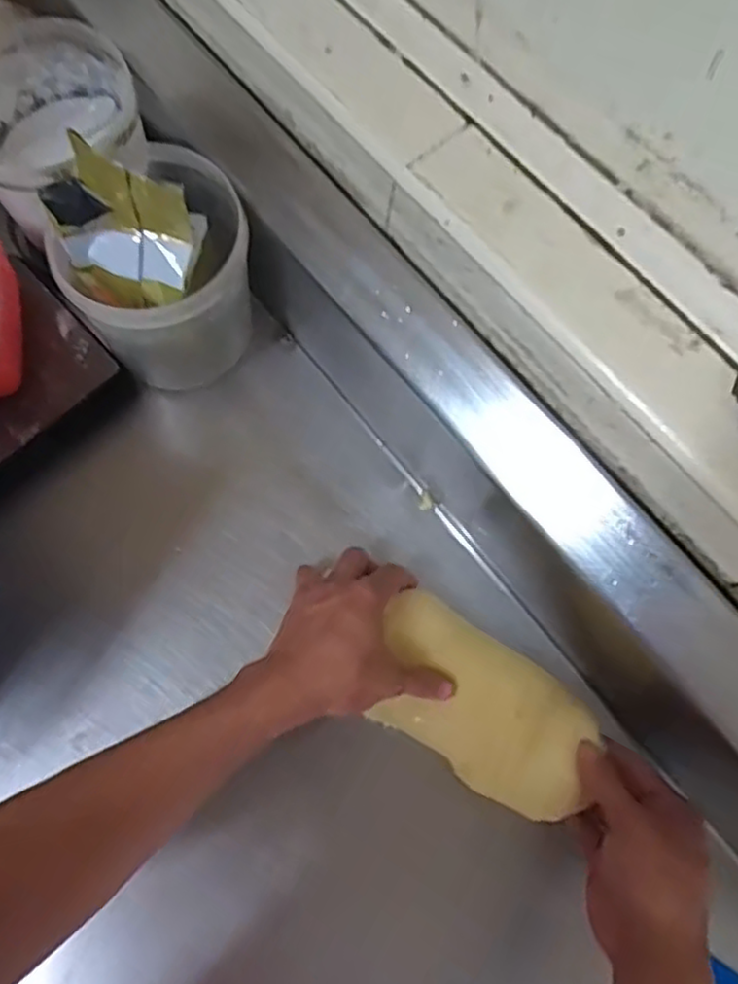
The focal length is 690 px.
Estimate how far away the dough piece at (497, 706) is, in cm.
46.7
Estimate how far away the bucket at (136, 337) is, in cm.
51.5
